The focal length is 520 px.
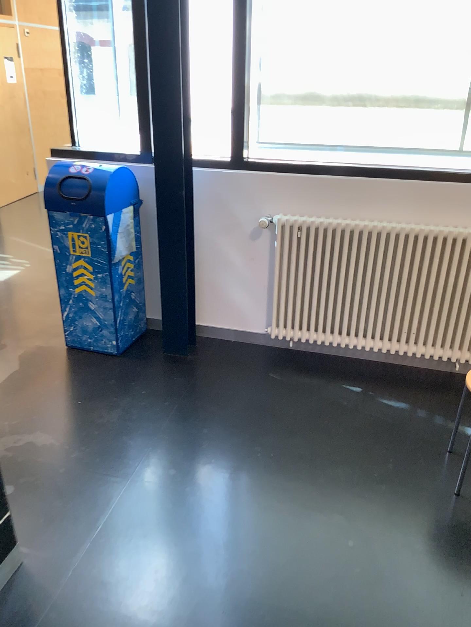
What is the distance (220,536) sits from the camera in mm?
1905

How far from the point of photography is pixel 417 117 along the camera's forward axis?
2711 millimetres

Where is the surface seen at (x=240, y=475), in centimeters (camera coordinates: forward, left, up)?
(220, -2, -71)

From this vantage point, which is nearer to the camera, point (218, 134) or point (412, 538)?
point (412, 538)

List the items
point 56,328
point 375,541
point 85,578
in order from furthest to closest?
1. point 56,328
2. point 375,541
3. point 85,578

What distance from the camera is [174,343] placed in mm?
3068

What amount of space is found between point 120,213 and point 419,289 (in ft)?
5.57

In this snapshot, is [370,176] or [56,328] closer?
[370,176]

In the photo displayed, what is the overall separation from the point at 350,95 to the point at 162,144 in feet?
3.37

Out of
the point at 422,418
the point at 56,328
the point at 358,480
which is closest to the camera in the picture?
the point at 358,480

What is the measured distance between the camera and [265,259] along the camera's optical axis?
119 inches

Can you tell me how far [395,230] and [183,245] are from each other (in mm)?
1127

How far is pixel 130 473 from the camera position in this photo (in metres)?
2.20

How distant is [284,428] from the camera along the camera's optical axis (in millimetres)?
2496

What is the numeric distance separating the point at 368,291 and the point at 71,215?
65.6 inches

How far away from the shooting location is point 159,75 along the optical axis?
2.49m

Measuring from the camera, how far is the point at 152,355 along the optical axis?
311 cm

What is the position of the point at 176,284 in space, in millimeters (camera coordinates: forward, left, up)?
(2936, 325, 127)

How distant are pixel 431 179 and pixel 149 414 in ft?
6.07

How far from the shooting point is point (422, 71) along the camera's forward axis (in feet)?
8.55

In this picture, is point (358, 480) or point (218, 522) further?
point (358, 480)

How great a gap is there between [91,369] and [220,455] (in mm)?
1030

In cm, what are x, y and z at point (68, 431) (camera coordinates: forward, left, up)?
(244, 78, -58)
